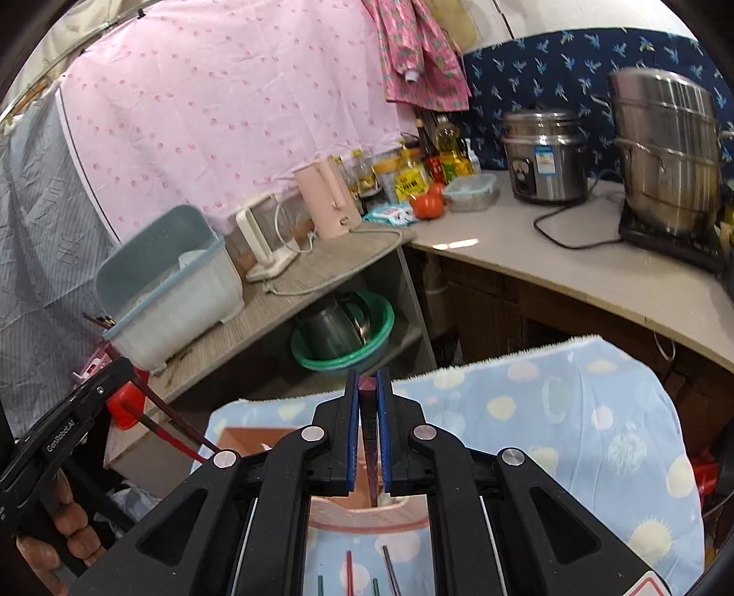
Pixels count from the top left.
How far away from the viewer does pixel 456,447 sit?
about 6.6 centimetres
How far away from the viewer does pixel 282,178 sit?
about 84.0 centimetres
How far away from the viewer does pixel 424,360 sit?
about 101.1 centimetres
